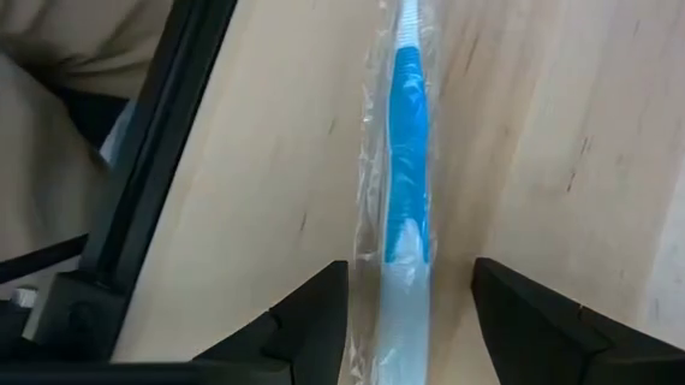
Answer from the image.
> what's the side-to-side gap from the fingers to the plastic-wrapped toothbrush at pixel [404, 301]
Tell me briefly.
Best guess: 0.005 m left.
